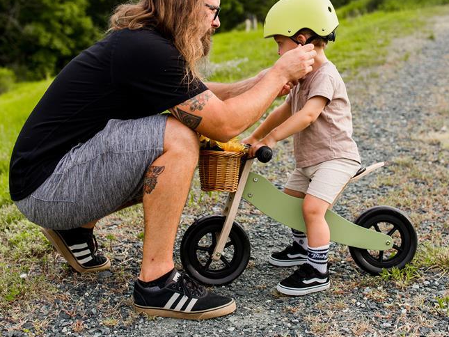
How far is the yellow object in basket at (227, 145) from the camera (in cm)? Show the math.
Edge pixels: (200, 143), (247, 147)
True size ≈ 26.1 cm
Apparent size = √((247 - 200)² + (147 - 143)²) = 47 px
Focal length ≈ 580 px
Distance from the camera = focal length × true size / apparent size = 580 × 26.1 / 47 = 322.1 cm
